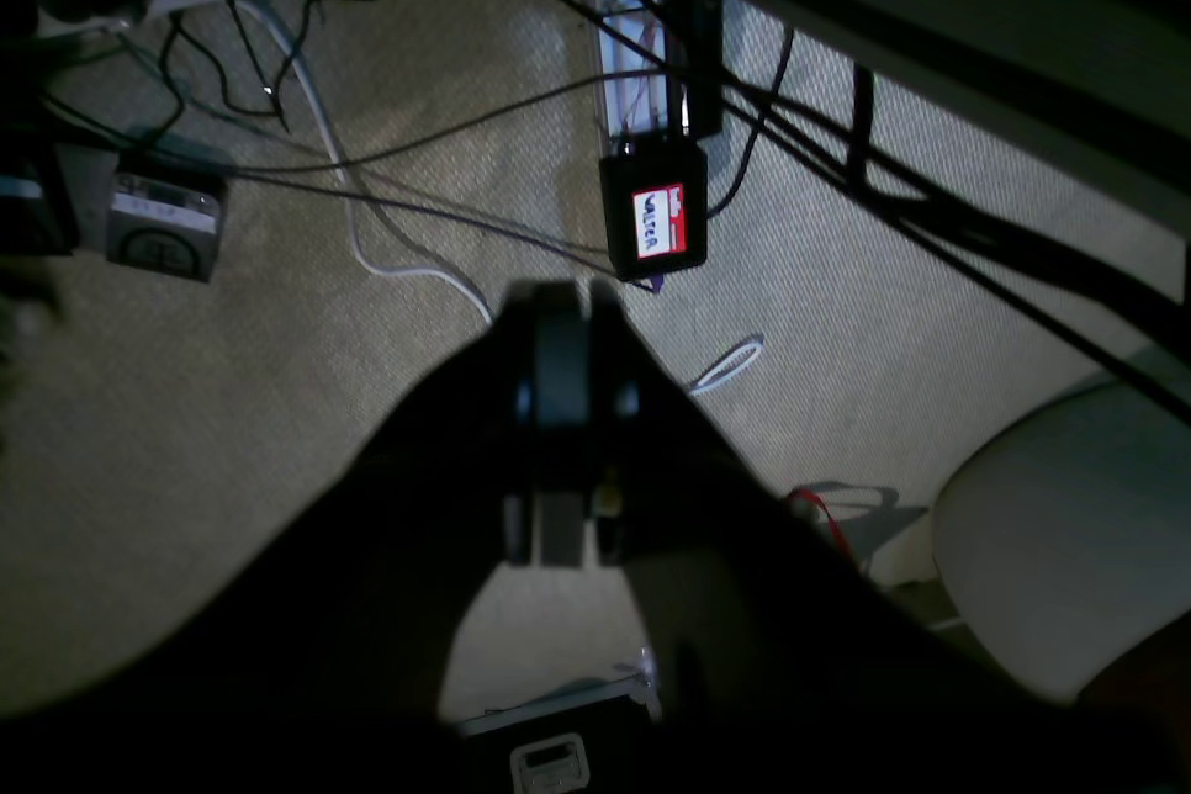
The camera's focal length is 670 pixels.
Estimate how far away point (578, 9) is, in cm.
56.8
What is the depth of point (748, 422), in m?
0.921
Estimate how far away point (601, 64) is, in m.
0.596
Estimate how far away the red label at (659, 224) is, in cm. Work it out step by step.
Actual span ~ 6.9 cm
Edges: (657, 187), (662, 256)
Apparent span = sqrt((662 - 657)**2 + (256 - 187)**2) = 69 px
Distance = focal length * actual span / apparent span = 670 * 6.9 / 69 = 67.0 cm
